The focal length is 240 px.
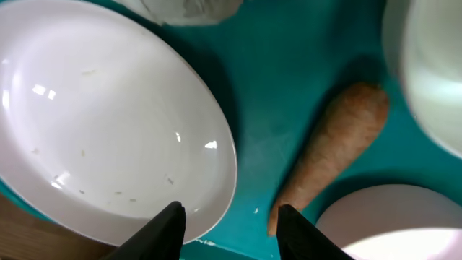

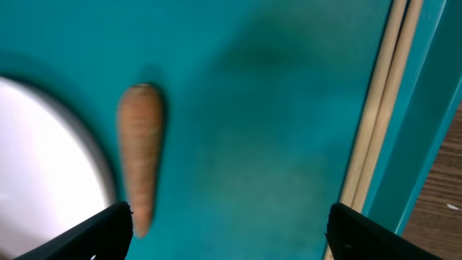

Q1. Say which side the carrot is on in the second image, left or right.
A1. left

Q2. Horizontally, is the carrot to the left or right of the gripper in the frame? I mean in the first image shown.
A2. right

